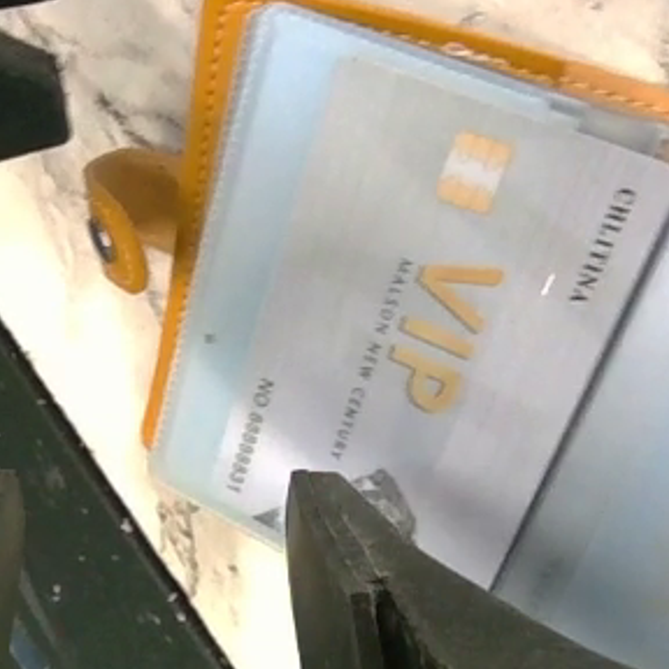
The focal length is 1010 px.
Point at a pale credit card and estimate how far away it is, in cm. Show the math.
Location: (472, 219)
Endpoints: (267, 250), (581, 395)
Size in pixels = √((581 - 267)² + (395 - 250)²) = 346 px
True size ≈ 5.8 cm
Distance from the camera = focal length × true size / size in pixels = 1010 × 5.8 / 346 = 16.9 cm
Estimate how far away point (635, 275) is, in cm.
14.6
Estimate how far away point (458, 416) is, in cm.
16.6
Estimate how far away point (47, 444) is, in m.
0.258
